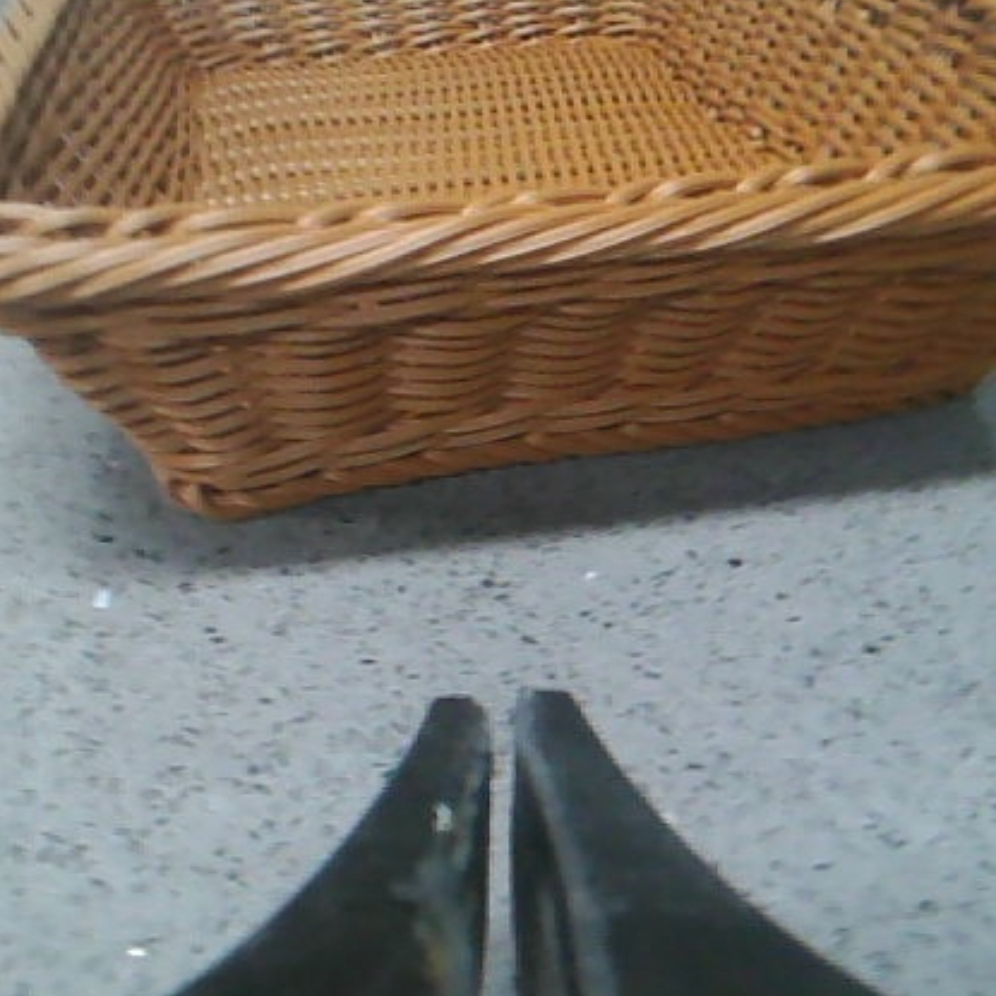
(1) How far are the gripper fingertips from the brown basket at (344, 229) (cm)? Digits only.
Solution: 9
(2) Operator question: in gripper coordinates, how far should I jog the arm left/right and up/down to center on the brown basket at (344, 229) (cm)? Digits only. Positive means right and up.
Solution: [-2, 5]
